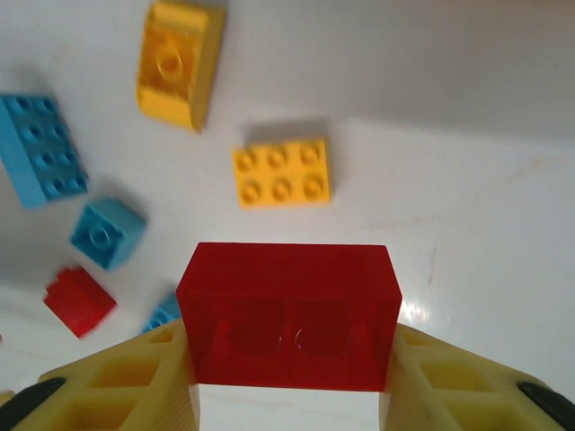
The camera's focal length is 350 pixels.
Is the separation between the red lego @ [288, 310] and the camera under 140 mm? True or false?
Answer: true
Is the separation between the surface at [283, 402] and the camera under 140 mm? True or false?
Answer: false
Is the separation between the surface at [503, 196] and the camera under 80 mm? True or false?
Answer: false
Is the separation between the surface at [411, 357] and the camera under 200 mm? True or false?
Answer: true
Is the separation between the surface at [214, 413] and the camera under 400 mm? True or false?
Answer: true
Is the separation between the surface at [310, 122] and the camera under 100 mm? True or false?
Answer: false
